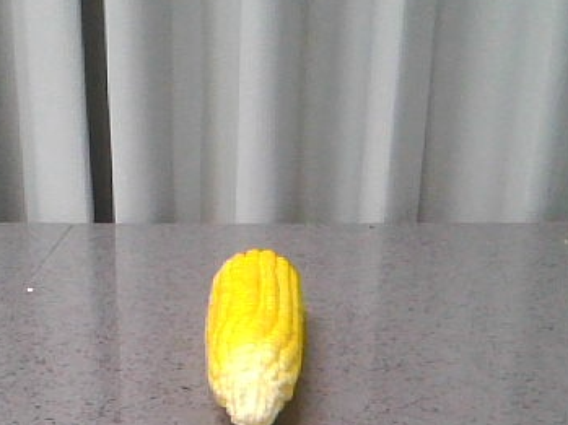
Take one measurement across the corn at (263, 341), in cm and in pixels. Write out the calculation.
Real size ≈ 4.5 cm
Endpoints: (207, 341), (303, 341)
Size in the image = 303 - 207 = 96 px
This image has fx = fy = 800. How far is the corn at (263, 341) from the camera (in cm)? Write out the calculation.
Depth = focal length * real size / size in the image = 800 * 4.5 / 96 = 37.5 cm
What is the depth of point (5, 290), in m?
0.554
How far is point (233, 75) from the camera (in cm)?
67.8
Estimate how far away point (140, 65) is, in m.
0.680
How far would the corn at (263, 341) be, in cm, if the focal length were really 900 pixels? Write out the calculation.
Depth = focal length * real size / size in the image = 900 * 4.5 / 96 = 42.2 cm
